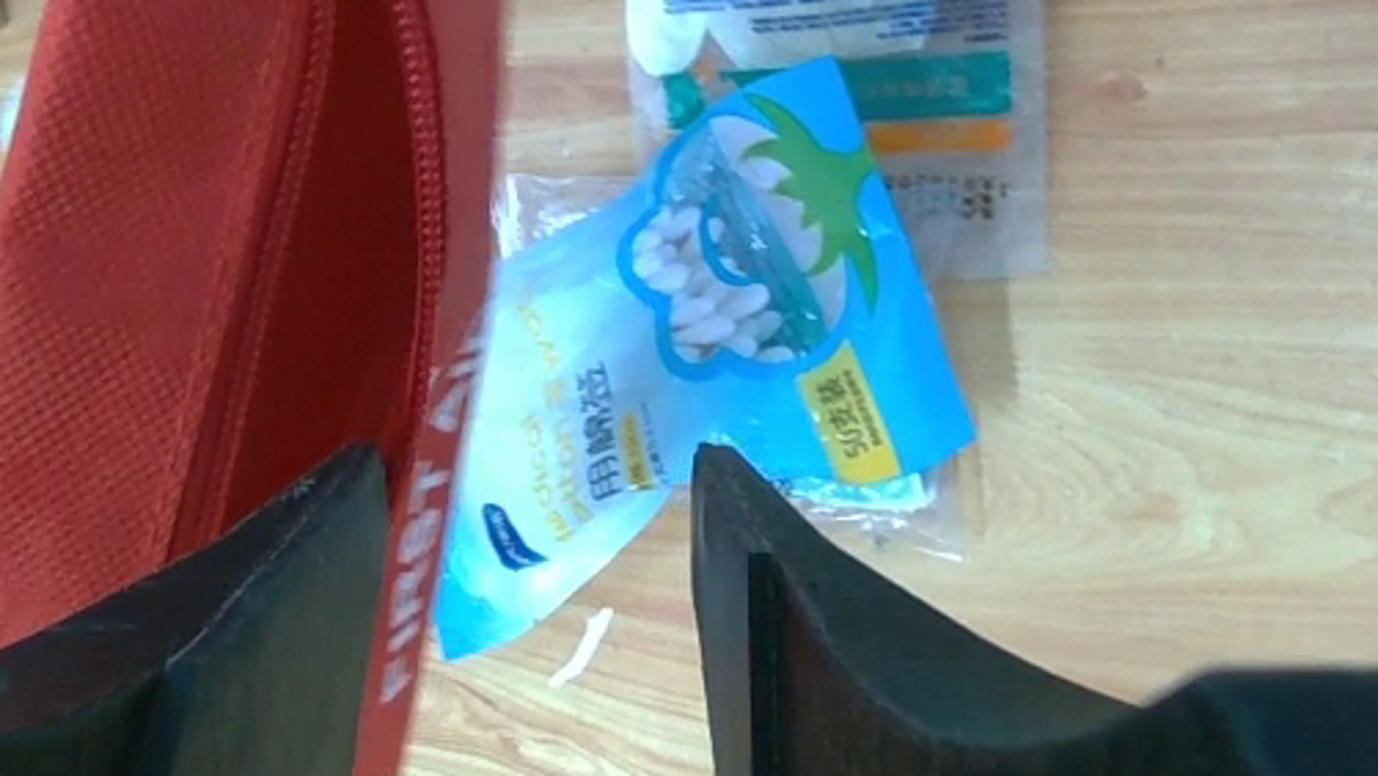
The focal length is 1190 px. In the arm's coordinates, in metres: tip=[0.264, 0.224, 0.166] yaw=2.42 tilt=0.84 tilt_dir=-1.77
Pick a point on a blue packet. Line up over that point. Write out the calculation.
Blue packet: at (719, 315)
Where the gripper would land: (811, 339)
Offset right in the picture: about -0.022 m
Offset up in the picture: about 0.004 m
Picture right, in the arm's axes = (cos(yaw), sin(yaw)) = (cos(2.42), sin(2.42)) = (-0.751, 0.661)
Picture up, in the arm's axes = (-sin(yaw), cos(yaw)) = (-0.661, -0.751)
Move = offset right * picture right + offset up * picture up = -0.022 * (-0.751, 0.661) + 0.004 * (-0.661, -0.751) = (0.014, -0.018) m
Goal = tip + move = (0.264, 0.224) + (0.014, -0.018) = (0.278, 0.206) m
Length of the move = sqrt(0.014^2 + (-0.018)^2) = 0.023 m
Lined up before moving (within 0.02 m)? 0.023 >= 0.02, so no
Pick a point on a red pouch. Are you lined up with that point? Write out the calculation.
Red pouch: at (232, 273)
Where the gripper would land: (811, 339)
Offset right in the picture: about -0.026 m
Offset up in the picture: about 0.026 m
Picture right, in the arm's axes = (cos(yaw), sin(yaw)) = (cos(2.42), sin(2.42)) = (-0.751, 0.661)
Picture up, in the arm's axes = (-sin(yaw), cos(yaw)) = (-0.661, -0.751)
Move = offset right * picture right + offset up * picture up = -0.026 * (-0.751, 0.661) + 0.026 * (-0.661, -0.751) = (0.002, -0.037) m
Goal = tip + move = (0.264, 0.224) + (0.002, -0.037) = (0.266, 0.187) m
Length of the move = sqrt(0.002^2 + (-0.037)^2) = 0.037 m
Lined up (within 0.02 m)? 0.037 >= 0.02, so no
